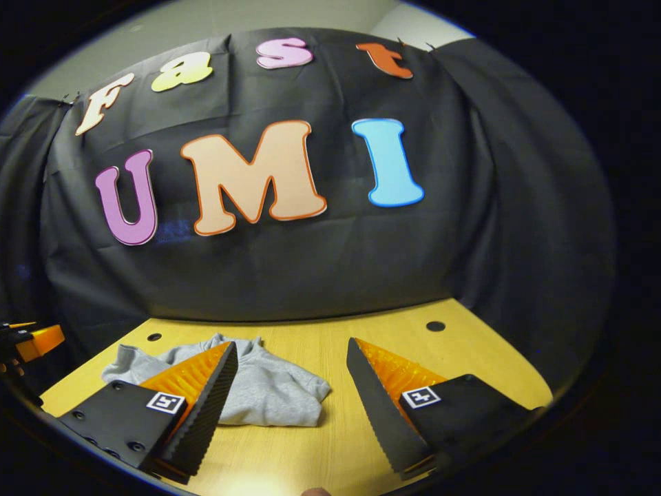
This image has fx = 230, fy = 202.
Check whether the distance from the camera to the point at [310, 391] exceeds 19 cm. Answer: yes
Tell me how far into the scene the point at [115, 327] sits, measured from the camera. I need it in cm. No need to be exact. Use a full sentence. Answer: The range from the camera to the point at [115, 327] is 47 cm.
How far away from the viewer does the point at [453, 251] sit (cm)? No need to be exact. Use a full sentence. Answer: The distance from the camera to the point at [453, 251] is 61 cm.
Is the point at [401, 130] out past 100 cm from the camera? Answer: no
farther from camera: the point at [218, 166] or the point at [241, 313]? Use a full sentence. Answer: From the camera's viewpoint, the farther of the point at [218, 166] and the point at [241, 313] is the point at [241, 313].
